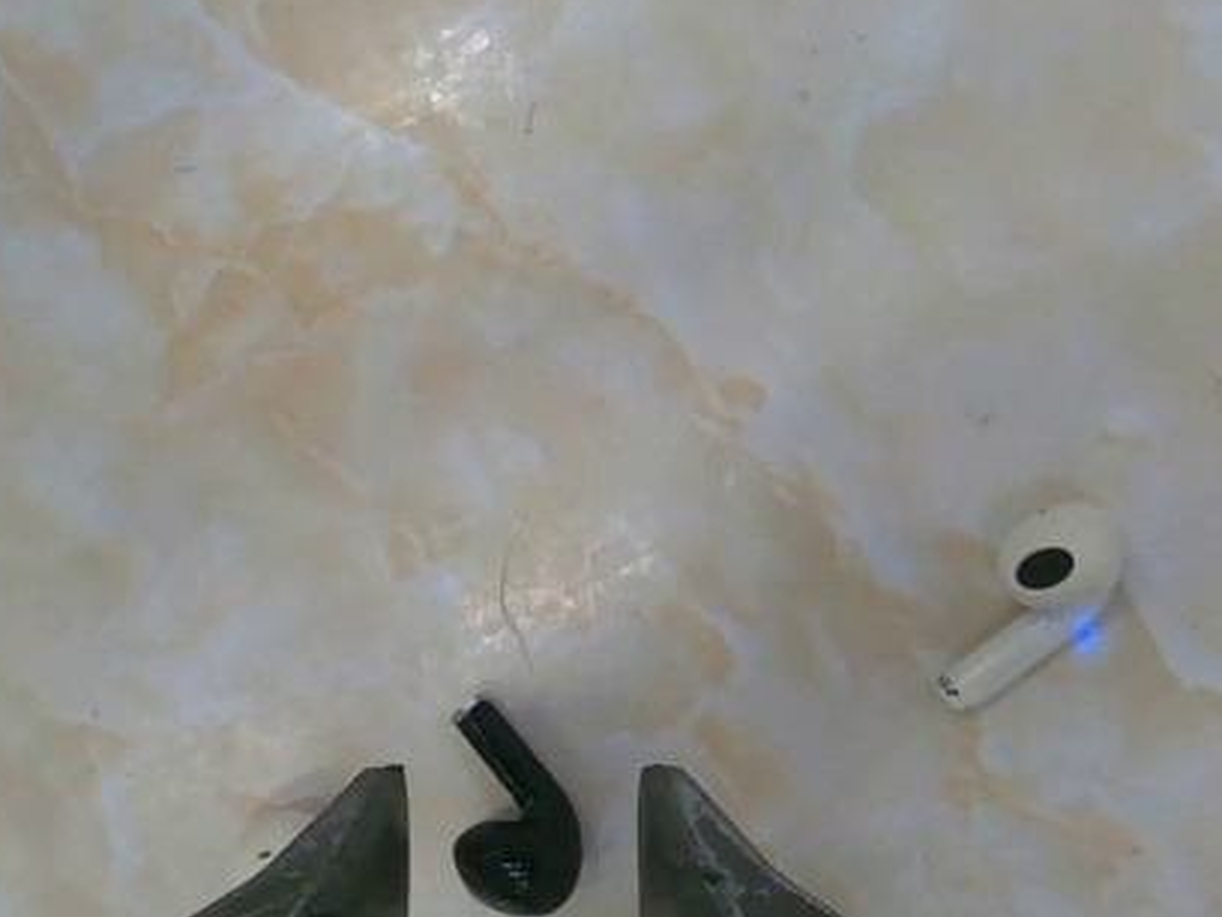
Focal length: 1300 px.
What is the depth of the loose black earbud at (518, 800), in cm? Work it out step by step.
Actual span ≈ 2.7 cm
Opposite edges: (518, 729), (518, 915)
Span in the image = 915 - 729 = 186 px
Depth = focal length * actual span / span in the image = 1300 * 2.7 / 186 = 18.9 cm
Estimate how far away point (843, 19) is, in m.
0.18
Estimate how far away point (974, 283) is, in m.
0.18
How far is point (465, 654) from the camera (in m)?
0.19
